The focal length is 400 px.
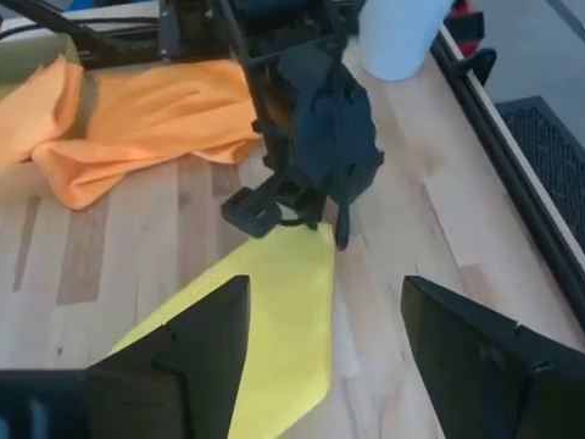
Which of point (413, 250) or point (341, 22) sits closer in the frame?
point (341, 22)

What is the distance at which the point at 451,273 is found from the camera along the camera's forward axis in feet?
1.41

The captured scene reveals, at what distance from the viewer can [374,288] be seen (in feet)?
1.39

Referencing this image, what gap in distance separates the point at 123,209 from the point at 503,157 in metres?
0.48

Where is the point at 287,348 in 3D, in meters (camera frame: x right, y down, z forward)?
(-0.005, 0.127, 0.388)

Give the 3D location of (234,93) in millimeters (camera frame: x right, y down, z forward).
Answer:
(-83, -180, 564)

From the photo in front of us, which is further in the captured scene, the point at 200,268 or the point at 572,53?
the point at 572,53

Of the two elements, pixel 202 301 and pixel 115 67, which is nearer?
pixel 202 301

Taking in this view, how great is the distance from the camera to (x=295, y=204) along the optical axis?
380mm

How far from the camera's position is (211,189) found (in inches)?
19.67

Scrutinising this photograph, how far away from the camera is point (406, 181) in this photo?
49.6 centimetres

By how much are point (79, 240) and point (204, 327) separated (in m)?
0.46

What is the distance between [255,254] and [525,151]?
72.0 centimetres

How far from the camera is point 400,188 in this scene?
1.609ft

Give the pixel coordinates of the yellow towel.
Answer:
[257, 318]

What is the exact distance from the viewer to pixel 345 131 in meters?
0.28

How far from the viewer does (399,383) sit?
37.2cm
